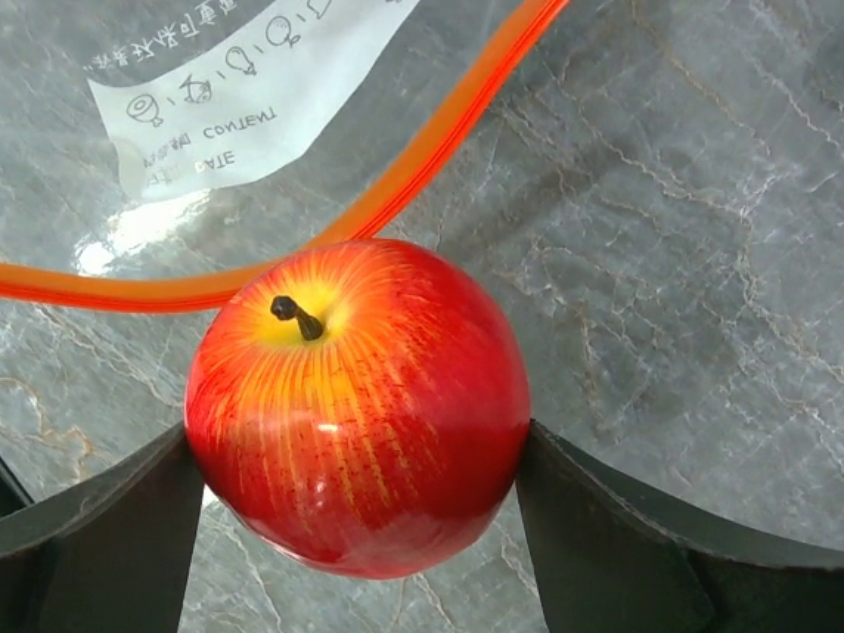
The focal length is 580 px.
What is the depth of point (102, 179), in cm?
23.7
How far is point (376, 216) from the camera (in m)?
0.164
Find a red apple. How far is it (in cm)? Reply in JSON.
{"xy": [357, 397], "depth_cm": 10.8}
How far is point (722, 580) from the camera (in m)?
0.063
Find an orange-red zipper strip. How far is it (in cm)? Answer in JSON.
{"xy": [133, 301], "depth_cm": 15.3}
